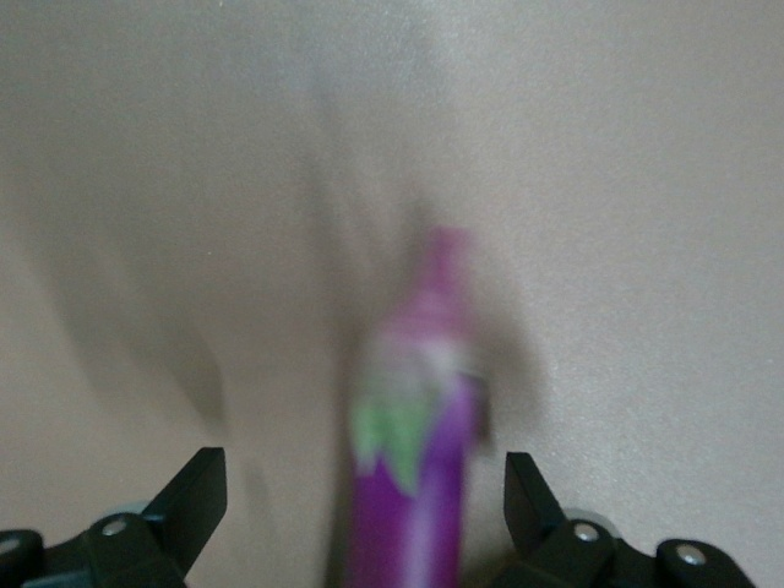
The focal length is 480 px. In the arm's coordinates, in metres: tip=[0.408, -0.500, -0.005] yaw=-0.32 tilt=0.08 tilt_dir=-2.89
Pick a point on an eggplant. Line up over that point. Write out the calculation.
Eggplant: pixel (415, 467)
Spot straight below the gripper: (366, 478)
Gap right in the image ≈ 0.018 m
Gap up in the image ≈ 0.012 m
Image right, in the arm's axes = (cos(yaw), sin(yaw)) = (cos(-0.32), sin(-0.32)) = (0.949, -0.315)
Image up, in the arm's axes = (-sin(yaw), cos(yaw)) = (0.315, 0.949)
Move = gap right * image right + gap up * image up = 0.018 * (0.949, -0.315) + 0.012 * (0.315, 0.949) = (0.021, 0.006) m
New position = tip + move = (0.408, -0.500) + (0.021, 0.006) = (0.429, -0.494) m
Distance to move = sqrt(0.021^2 + 0.006^2) = 0.022 m
Lined up already (within 0.02 m)? 0.022 >= 0.02, so no
